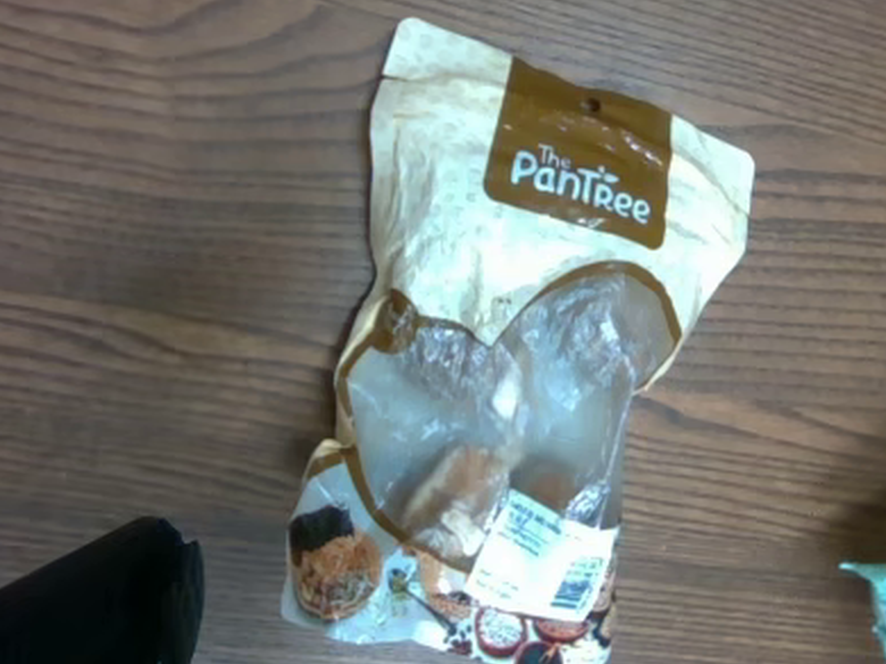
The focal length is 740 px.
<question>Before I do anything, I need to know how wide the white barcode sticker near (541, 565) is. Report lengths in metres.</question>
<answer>0.045 m</answer>
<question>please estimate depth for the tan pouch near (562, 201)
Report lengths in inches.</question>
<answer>10.3 in</answer>
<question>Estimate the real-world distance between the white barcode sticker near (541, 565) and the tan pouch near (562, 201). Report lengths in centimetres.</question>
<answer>13.1 cm</answer>
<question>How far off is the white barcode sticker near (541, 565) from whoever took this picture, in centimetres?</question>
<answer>26.6 cm</answer>
